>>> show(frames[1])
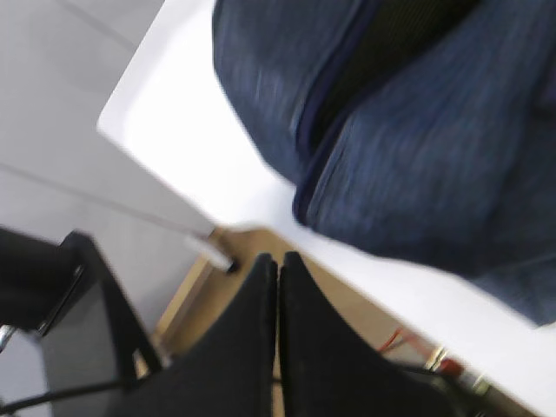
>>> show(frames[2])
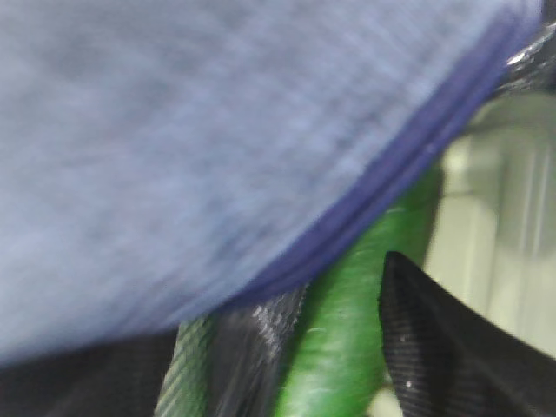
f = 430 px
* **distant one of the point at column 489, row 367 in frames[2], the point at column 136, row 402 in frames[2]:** point at column 136, row 402 in frames[2]
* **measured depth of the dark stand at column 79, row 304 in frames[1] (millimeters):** 453
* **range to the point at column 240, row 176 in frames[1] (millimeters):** 429
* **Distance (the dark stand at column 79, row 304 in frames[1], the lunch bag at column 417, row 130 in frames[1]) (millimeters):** 448
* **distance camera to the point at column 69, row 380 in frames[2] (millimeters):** 64
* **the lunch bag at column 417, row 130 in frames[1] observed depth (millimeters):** 102
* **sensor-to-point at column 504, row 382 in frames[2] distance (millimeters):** 62
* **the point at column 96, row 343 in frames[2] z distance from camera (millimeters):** 76
